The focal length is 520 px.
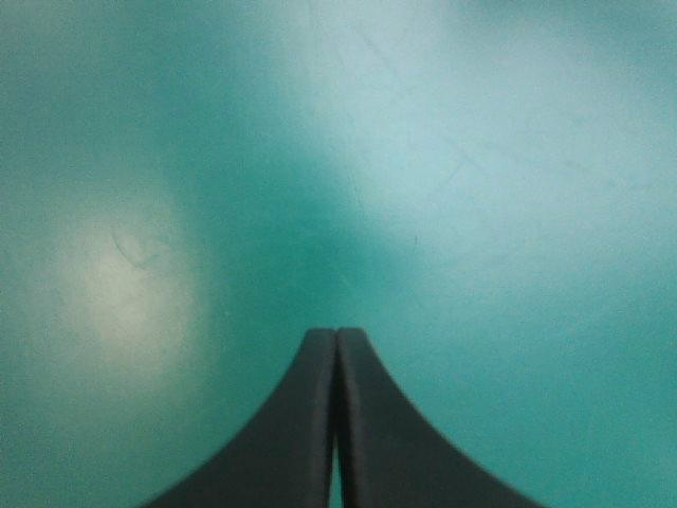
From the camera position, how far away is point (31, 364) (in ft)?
0.705

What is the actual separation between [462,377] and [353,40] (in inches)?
5.70

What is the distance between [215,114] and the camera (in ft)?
0.679

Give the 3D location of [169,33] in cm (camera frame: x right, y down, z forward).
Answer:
(-6.4, -7.6, 20.5)

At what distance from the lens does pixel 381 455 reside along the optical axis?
70 millimetres

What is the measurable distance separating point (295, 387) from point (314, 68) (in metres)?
0.145

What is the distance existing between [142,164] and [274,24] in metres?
0.075

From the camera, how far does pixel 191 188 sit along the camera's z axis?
20.9 cm

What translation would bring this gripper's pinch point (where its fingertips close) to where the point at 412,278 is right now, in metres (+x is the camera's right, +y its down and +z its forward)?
(0.030, -0.011, 0.095)

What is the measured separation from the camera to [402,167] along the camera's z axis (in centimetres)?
20.9

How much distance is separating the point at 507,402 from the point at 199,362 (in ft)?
0.427

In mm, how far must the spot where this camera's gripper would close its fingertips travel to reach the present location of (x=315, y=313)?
97

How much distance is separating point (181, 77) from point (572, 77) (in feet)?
0.508

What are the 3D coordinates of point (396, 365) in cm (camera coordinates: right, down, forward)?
(2.6, 5.8, 22.0)

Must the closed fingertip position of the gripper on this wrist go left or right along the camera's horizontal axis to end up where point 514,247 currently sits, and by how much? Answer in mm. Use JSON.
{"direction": "right", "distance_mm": 72}

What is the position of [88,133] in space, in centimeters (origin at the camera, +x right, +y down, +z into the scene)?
(-9.6, -3.7, 20.7)

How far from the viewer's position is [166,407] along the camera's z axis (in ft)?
0.716

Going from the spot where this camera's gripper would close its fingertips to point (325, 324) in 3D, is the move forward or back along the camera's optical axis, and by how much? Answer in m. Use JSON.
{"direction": "forward", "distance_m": 0.097}

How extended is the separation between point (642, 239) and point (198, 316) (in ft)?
0.605

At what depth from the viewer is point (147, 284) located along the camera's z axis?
213 mm

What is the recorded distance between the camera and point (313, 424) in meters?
0.078

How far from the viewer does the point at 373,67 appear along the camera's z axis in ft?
0.677
